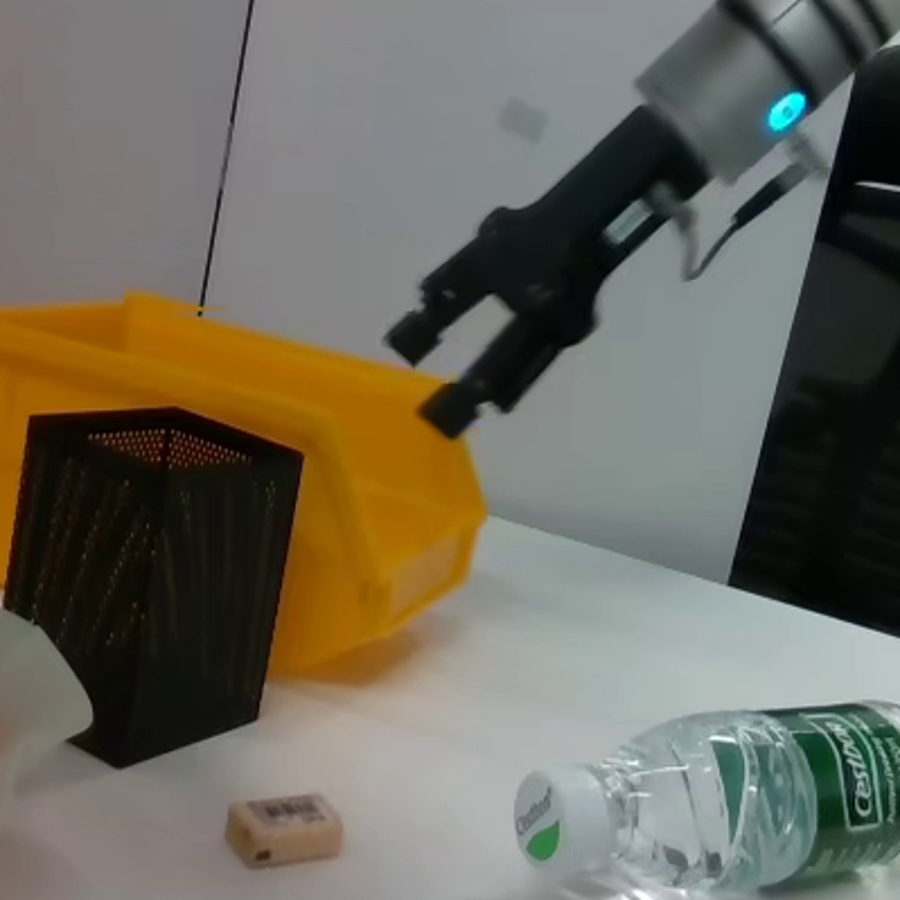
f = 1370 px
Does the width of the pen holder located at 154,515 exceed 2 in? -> Yes.
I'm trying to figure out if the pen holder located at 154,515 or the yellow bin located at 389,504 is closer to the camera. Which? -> Pretty sure it's the pen holder.
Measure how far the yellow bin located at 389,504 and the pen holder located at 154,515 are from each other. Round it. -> Somewhere around 9 in.
